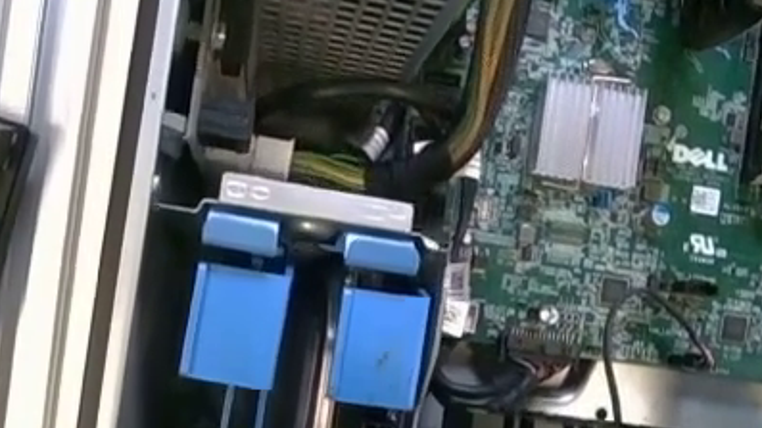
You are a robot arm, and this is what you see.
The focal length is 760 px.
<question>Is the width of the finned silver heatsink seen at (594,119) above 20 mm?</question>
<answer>yes</answer>
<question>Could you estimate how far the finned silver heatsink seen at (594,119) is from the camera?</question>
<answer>314 mm</answer>
